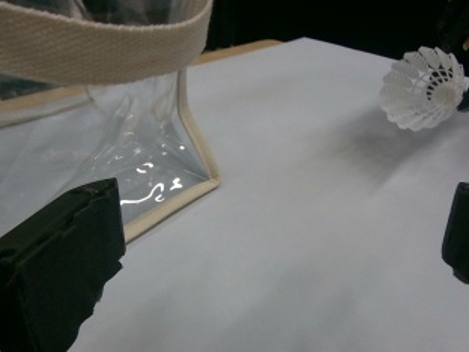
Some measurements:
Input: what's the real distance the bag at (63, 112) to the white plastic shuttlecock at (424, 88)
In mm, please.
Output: Best guess: 375 millimeters.
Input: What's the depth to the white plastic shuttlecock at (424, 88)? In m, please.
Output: 0.265 meters, roughly.
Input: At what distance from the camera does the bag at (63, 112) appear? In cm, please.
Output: That's 37.5 centimeters.
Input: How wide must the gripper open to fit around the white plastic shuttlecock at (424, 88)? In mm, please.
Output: It's about 65 millimeters across.
